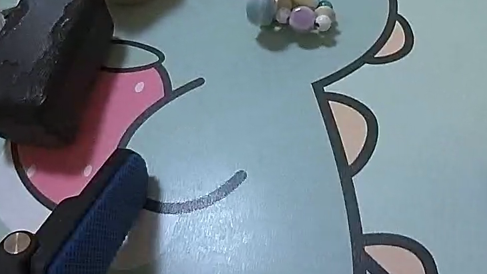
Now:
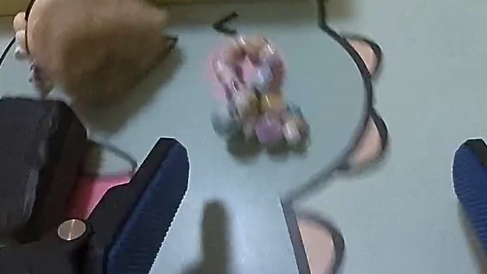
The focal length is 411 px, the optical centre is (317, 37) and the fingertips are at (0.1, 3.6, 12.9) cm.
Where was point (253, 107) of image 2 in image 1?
out of view
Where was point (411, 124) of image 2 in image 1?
[432, 31]
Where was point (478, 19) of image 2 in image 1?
out of view
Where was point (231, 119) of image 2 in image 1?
[267, 4]
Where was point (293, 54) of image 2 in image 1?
out of view
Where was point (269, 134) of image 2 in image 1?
[302, 20]
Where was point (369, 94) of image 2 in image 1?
[393, 1]
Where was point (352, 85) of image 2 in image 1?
out of view
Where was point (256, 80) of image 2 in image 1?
out of view
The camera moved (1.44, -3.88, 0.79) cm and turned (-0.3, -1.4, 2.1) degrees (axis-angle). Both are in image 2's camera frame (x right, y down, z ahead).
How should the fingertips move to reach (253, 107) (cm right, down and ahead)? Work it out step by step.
In image 1: out of view, so can't triangulate
Estimated depth ≈ 14.1 cm
Right of the camera = (x - centre x) × depth / focal length = (253 - 317) × 14.1 / 411 = -2.2 cm
Down from the camera = (y - centre y) × depth / focal length = (107 - 37) × 14.1 / 411 = 2.4 cm
From the fingertips = (right, down, depth) - fingertips = (-2.2, 2.4, 14.1) - (0.1, 3.6, 12.9) = (-2.3, -1.2, 1.2) cm
Between the fingers? maybe
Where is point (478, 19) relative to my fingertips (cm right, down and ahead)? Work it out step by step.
In image 1: out of view, so can't triangulate
Estimated depth ≈ 18.4 cm
Right of the camera ≈ 7.7 cm
Down from the camera ≈ -0.9 cm
From the fingertips = (right, down, depth) - fingertips = (7.7, -0.9, 18.4) - (0.1, 3.6, 12.9) = (7.6, -4.5, 5.5) cm
Between the fingers? no
